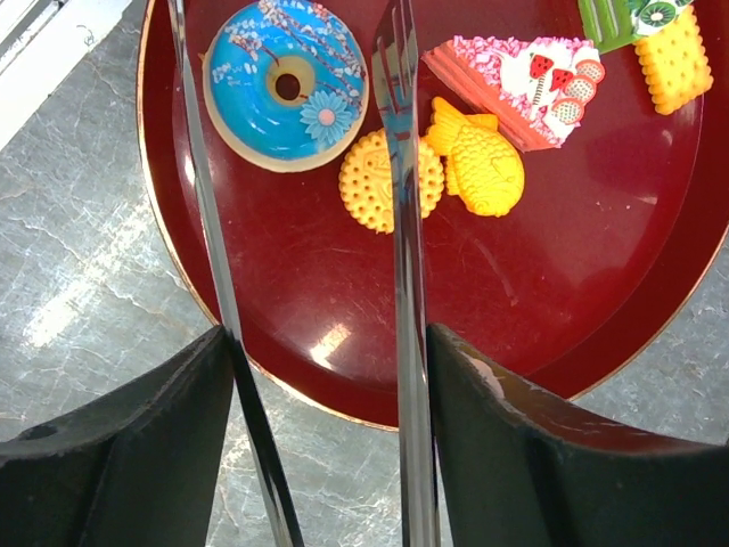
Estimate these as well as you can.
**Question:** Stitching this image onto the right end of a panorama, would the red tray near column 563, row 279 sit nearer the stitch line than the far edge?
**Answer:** No

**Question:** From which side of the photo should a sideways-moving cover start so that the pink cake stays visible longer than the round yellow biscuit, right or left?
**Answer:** Left

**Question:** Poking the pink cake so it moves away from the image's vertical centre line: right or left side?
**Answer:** Left

